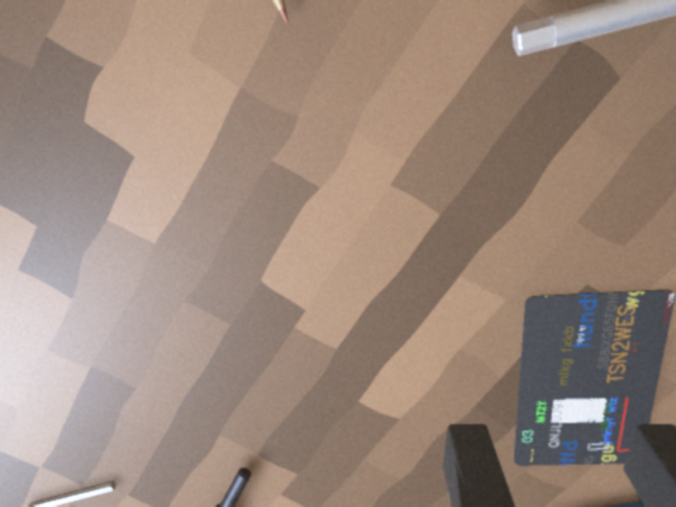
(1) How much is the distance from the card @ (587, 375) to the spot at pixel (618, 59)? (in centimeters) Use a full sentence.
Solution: As the crow flies, the card @ (587, 375) to the spot at pixel (618, 59) is 12.1 cm.
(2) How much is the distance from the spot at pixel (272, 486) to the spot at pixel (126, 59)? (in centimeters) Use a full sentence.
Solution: As the crow flies, the spot at pixel (272, 486) to the spot at pixel (126, 59) is 19.6 cm.
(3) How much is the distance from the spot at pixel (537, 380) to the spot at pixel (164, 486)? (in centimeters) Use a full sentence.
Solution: As the crow flies, the spot at pixel (537, 380) to the spot at pixel (164, 486) is 17.9 cm.
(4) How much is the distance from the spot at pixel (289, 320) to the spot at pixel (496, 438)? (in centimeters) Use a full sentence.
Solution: As the crow flies, the spot at pixel (289, 320) to the spot at pixel (496, 438) is 10.6 cm.
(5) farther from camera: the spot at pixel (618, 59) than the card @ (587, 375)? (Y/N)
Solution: N
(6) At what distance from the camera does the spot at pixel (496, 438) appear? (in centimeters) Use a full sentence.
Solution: The distance from the camera to the spot at pixel (496, 438) is 24.6 cm.
